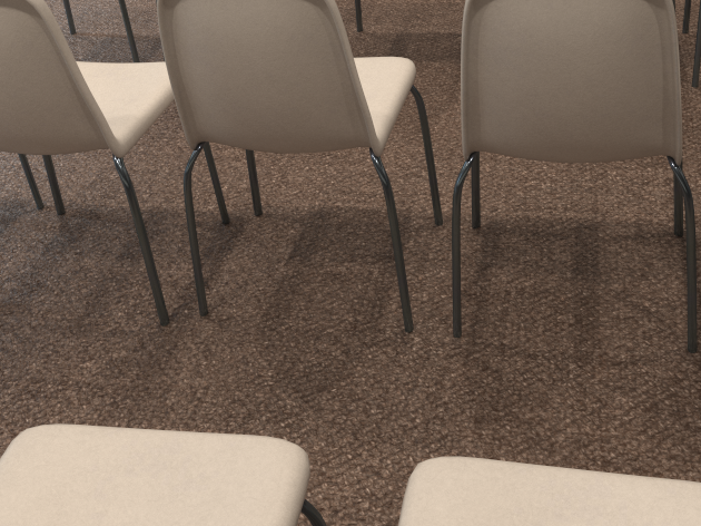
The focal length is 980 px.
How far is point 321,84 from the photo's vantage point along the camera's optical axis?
193 centimetres

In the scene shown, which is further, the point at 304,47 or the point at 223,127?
the point at 223,127

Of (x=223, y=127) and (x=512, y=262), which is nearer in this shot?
(x=223, y=127)

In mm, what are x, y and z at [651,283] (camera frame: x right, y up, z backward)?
(708, -47, -2340)

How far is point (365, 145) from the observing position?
2.08m

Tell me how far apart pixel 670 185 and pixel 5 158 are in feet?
6.73

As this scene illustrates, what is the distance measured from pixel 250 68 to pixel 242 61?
0.02 m

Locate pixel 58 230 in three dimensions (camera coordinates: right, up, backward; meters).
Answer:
(-0.82, 0.09, -2.80)

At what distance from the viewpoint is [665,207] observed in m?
2.57

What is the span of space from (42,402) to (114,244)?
0.57m

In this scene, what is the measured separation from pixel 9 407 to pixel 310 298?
0.71 metres

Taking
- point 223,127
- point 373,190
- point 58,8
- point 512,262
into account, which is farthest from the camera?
point 58,8

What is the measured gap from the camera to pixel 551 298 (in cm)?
234

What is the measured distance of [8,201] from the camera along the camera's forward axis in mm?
2957

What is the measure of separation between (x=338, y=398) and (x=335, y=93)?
2.14 feet

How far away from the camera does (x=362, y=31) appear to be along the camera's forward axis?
3.67m

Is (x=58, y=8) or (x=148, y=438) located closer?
(x=148, y=438)

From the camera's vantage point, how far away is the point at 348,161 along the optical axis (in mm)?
2924

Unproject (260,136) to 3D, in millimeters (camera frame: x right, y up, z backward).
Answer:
(-190, 263, -2057)

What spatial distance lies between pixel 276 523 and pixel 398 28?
8.63 feet

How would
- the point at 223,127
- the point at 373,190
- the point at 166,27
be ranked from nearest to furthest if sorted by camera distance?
the point at 166,27 < the point at 223,127 < the point at 373,190

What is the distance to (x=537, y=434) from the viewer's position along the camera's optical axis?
2.03 m

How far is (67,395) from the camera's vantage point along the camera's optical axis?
2275 millimetres
